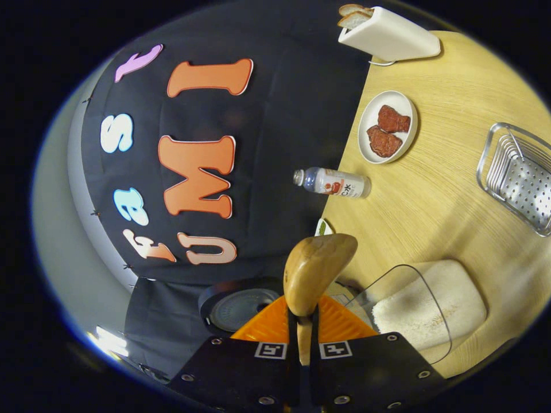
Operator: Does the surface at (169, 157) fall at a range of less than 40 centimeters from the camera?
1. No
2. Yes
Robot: 1
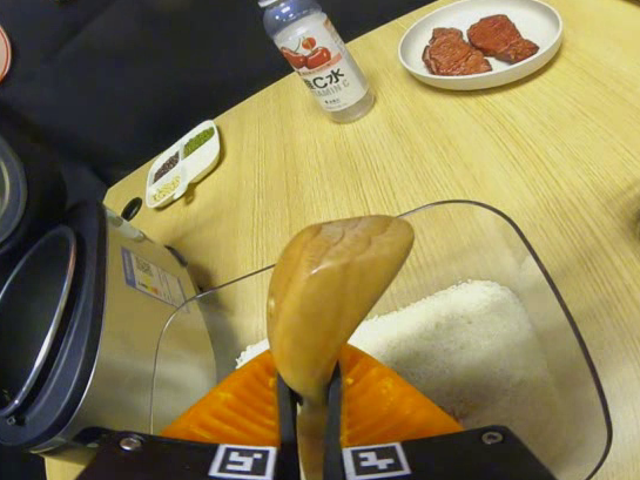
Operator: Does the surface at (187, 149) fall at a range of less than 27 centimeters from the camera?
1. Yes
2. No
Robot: 2
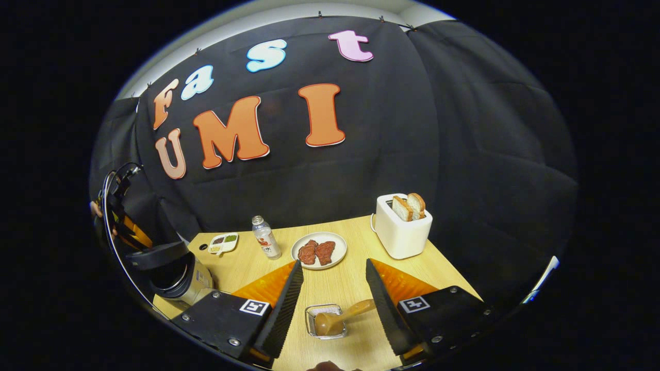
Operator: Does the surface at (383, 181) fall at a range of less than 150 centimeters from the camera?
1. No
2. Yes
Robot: 2
